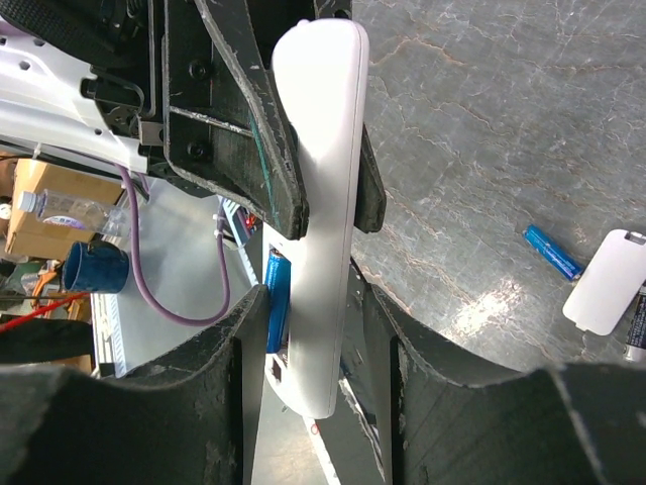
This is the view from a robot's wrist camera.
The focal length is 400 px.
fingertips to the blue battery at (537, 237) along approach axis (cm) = 8.2
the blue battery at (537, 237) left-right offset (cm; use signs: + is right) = 14.4
